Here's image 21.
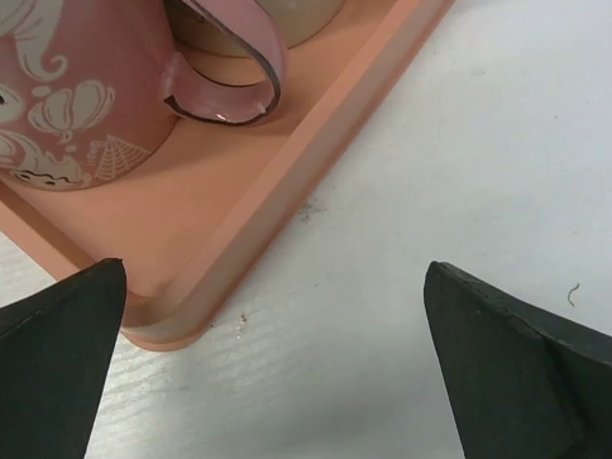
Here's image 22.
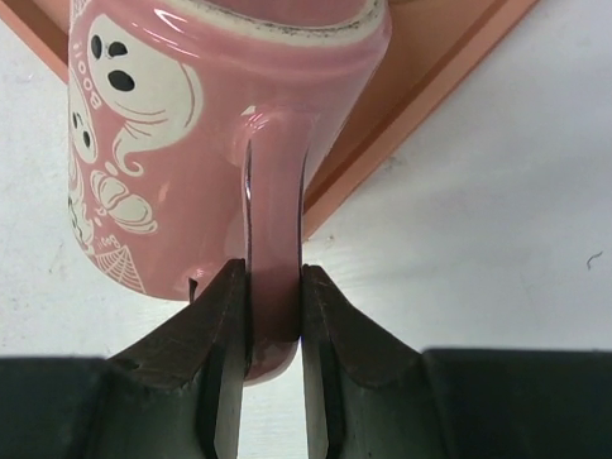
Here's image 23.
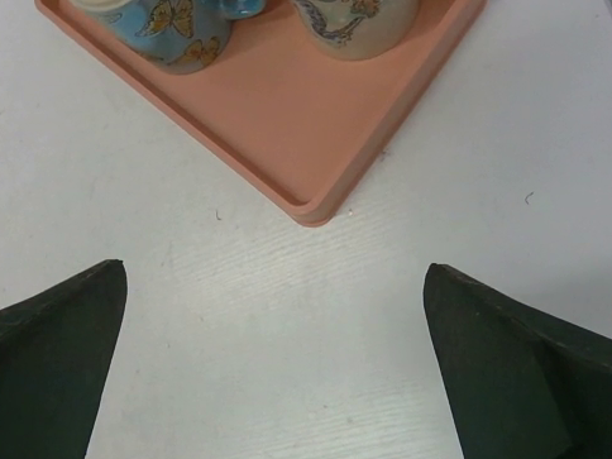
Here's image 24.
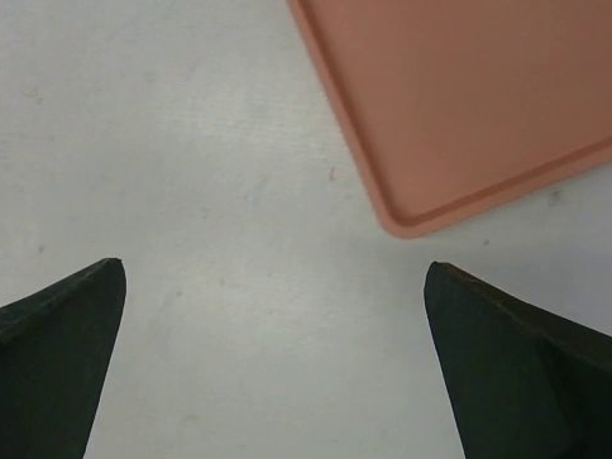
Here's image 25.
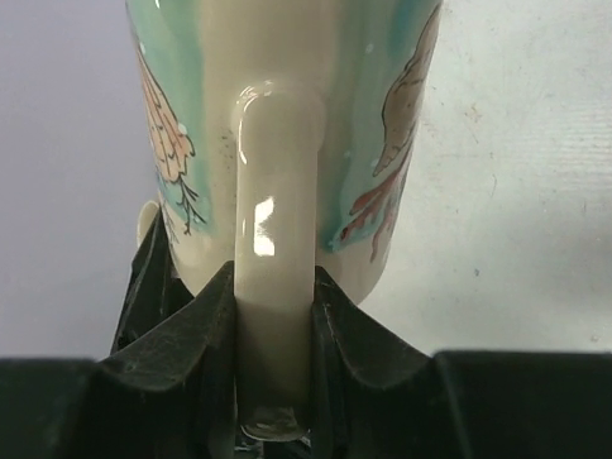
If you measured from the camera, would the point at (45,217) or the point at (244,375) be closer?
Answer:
The point at (244,375).
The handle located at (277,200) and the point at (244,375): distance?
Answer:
4 cm.
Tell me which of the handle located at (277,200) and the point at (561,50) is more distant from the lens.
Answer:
The point at (561,50).
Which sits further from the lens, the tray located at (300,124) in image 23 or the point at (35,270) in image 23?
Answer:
The point at (35,270) in image 23.
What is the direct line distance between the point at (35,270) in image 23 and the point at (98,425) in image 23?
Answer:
16 cm.
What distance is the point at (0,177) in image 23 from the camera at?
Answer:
48 cm.
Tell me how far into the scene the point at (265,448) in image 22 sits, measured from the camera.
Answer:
29 cm.
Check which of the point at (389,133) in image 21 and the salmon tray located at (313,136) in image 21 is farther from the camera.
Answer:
The point at (389,133) in image 21.
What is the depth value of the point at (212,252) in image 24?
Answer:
38 cm.
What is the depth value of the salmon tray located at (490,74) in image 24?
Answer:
31 cm.
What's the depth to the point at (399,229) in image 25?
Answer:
46 cm.
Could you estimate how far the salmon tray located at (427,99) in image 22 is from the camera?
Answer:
21 cm.
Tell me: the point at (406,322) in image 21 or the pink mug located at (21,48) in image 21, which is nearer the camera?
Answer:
The pink mug located at (21,48) in image 21.
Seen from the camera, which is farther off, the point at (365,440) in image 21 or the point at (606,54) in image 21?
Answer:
The point at (606,54) in image 21.
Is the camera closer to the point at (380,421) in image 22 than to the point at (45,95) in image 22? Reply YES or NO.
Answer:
YES.
